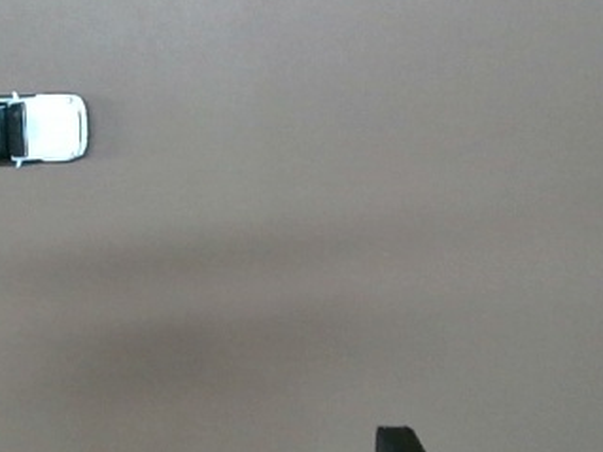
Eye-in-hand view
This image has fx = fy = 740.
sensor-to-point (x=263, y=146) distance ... 22.9 inches.
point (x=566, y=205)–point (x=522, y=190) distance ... 1.5 inches.
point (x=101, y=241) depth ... 22.8 inches.
